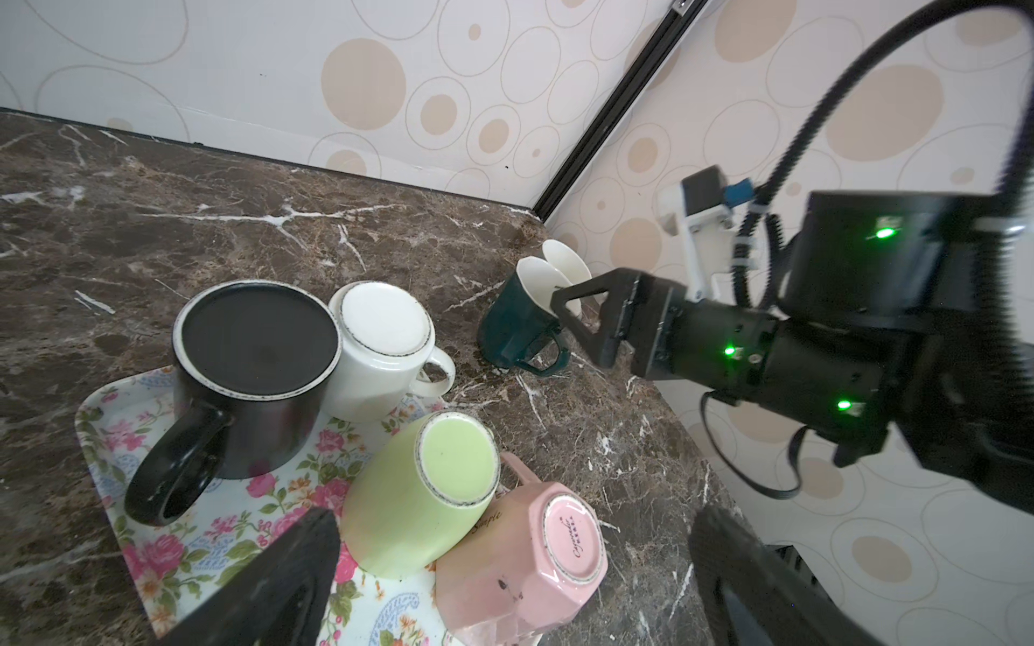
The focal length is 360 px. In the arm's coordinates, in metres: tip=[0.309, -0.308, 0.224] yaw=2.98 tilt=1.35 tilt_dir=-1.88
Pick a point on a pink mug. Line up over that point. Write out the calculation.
Pink mug: at (521, 560)
Going straight down, the gripper lands: below the picture
Gap right in the picture ≈ 0.075 m
Gap up in the picture ≈ 0.030 m
Picture right, in the arm's axes = (cos(yaw), sin(yaw)) = (cos(2.98), sin(2.98)) = (-0.987, 0.161)
Picture up, in the arm's axes = (-sin(yaw), cos(yaw)) = (-0.161, -0.987)
Move = gap right × picture right + gap up × picture up = 0.075 × (-0.987, 0.161) + 0.030 × (-0.161, -0.987) = (-0.079, -0.018) m
Target = tip + move = (0.309, -0.308) + (-0.079, -0.018) = (0.230, -0.326) m
Distance to move = √((-0.079)² + (-0.018)²) = 0.081 m
Lined up before the move (within 0.02 m)? 0.081 ≥ 0.02, so no
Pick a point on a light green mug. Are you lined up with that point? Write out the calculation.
Light green mug: at (426, 491)
Going straight down, the gripper lands: below the picture
Gap right in the picture ≈ 0.012 m
Gap up in the picture ≈ 0.052 m
Picture right, in the arm's axes = (cos(yaw), sin(yaw)) = (cos(2.98), sin(2.98)) = (-0.987, 0.161)
Picture up, in the arm's axes = (-sin(yaw), cos(yaw)) = (-0.161, -0.987)
Move = gap right × picture right + gap up × picture up = 0.012 × (-0.987, 0.161) + 0.052 × (-0.161, -0.987) = (-0.020, -0.049) m
Target = tip + move = (0.309, -0.308) + (-0.020, -0.049) = (0.289, -0.357) m
Distance to move = √((-0.020)² + (-0.049)²) = 0.053 m
Lined up (within 0.02 m)? 0.053 ≥ 0.02, so no
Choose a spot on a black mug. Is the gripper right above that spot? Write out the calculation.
Black mug: at (252, 380)
Going straight down, the gripper lands: below the picture
Gap right in the picture ≈ -0.089 m
Gap up in the picture ≈ 0.084 m
Picture right, in the arm's axes = (cos(yaw), sin(yaw)) = (cos(2.98), sin(2.98)) = (-0.987, 0.161)
Picture up, in the arm's axes = (-sin(yaw), cos(yaw)) = (-0.161, -0.987)
Move = gap right × picture right + gap up × picture up = -0.089 × (-0.987, 0.161) + 0.084 × (-0.161, -0.987) = (0.074, -0.097) m
Target = tip + move = (0.309, -0.308) + (0.074, -0.097) = (0.383, -0.405) m
Distance to move = √(0.074² + (-0.097)²) = 0.122 m
Lined up (within 0.02 m)? 0.122 ≥ 0.02, so no
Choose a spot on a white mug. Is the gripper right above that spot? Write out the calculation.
White mug: at (385, 351)
Going straight down, the gripper lands: below the picture
Gap right in the picture ≈ -0.029 m
Gap up in the picture ≈ 0.141 m
Picture right, in the arm's axes = (cos(yaw), sin(yaw)) = (cos(2.98), sin(2.98)) = (-0.987, 0.161)
Picture up, in the arm's axes = (-sin(yaw), cos(yaw)) = (-0.161, -0.987)
Move = gap right × picture right + gap up × picture up = -0.029 × (-0.987, 0.161) + 0.141 × (-0.161, -0.987) = (0.006, -0.144) m
Target = tip + move = (0.309, -0.308) + (0.006, -0.144) = (0.315, -0.452) m
Distance to move = √(0.006² + (-0.144)²) = 0.144 m
Lined up (within 0.02 m)? 0.144 ≥ 0.02, so no
